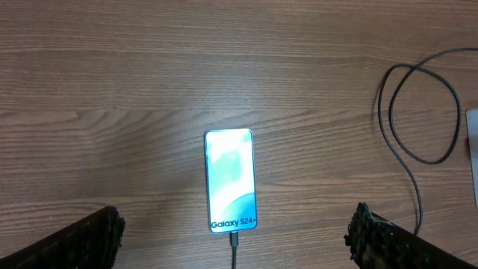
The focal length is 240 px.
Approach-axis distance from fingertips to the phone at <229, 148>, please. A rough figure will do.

26 cm

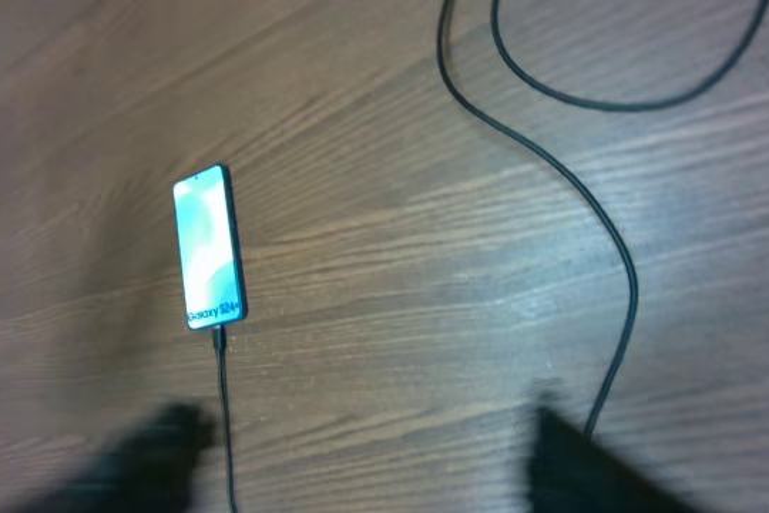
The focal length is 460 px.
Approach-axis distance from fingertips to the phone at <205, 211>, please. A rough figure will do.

37 cm

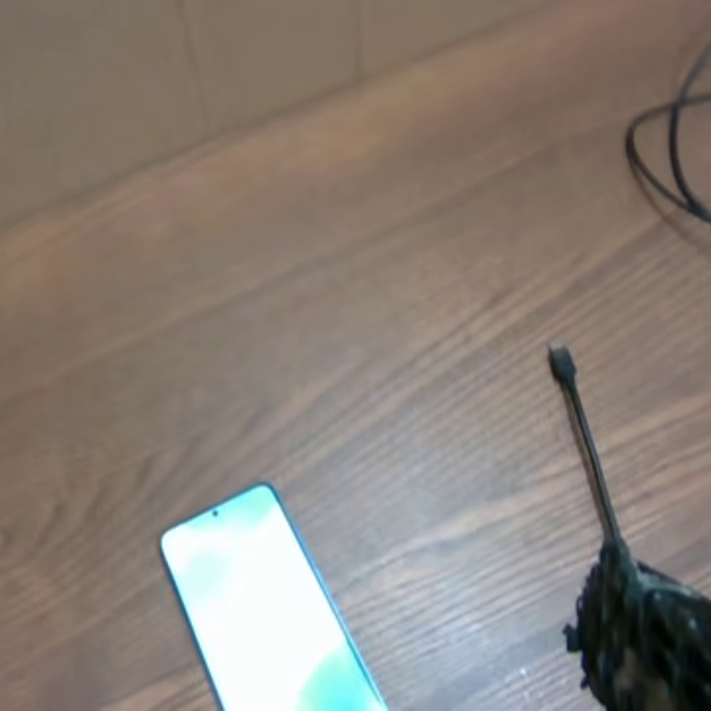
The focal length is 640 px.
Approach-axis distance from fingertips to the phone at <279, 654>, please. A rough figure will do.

16 cm

